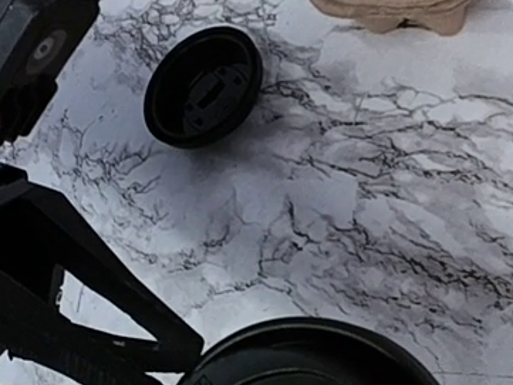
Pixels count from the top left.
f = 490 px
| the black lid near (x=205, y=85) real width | 3.5 inches |
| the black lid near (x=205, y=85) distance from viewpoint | 13.0 inches |
